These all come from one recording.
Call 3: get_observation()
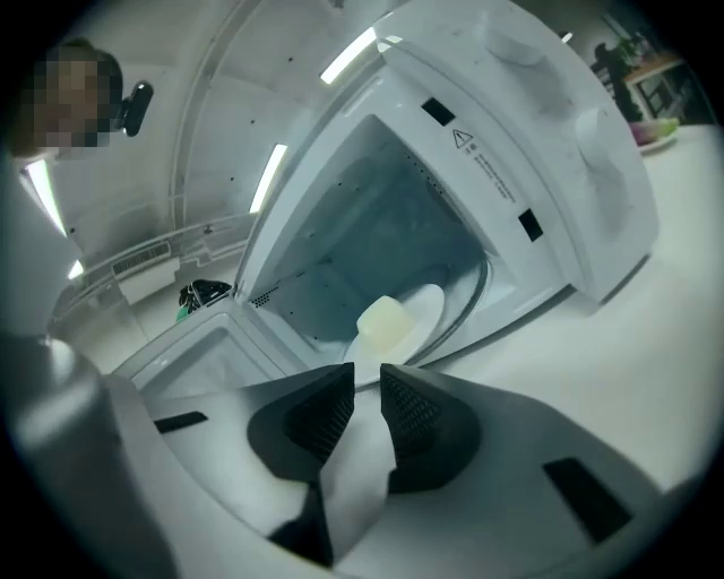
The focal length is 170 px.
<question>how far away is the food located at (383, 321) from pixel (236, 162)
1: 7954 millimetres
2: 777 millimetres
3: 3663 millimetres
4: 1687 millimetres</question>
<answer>3</answer>
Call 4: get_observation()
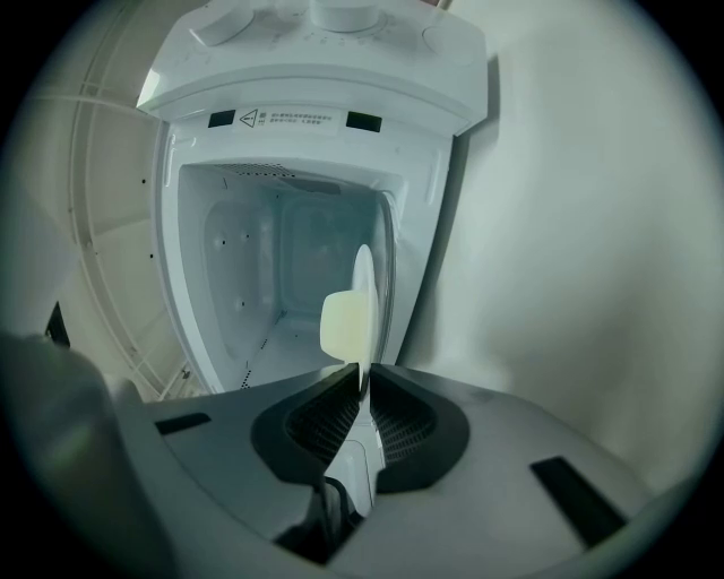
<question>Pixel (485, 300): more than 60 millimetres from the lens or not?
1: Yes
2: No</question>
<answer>1</answer>
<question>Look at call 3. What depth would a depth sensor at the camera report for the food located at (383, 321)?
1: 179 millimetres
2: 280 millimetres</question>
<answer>1</answer>
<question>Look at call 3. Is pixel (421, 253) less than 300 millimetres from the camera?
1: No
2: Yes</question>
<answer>1</answer>
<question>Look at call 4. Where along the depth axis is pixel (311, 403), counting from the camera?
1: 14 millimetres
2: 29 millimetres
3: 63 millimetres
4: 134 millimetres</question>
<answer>3</answer>
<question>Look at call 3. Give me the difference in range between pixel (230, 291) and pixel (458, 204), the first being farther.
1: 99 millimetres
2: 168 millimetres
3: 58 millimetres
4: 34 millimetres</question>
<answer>1</answer>
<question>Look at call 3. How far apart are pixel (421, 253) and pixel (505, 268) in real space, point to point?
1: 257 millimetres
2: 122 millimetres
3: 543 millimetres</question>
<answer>1</answer>
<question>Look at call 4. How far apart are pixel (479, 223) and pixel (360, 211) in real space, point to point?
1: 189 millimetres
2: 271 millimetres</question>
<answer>2</answer>
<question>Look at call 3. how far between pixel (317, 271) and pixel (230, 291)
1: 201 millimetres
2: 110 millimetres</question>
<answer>1</answer>
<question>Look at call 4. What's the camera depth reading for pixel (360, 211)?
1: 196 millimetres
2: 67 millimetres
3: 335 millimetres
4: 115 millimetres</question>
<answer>3</answer>
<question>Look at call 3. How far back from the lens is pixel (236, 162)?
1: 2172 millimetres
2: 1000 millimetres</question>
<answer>1</answer>
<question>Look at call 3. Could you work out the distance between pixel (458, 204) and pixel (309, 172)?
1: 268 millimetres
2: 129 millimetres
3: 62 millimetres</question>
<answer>2</answer>
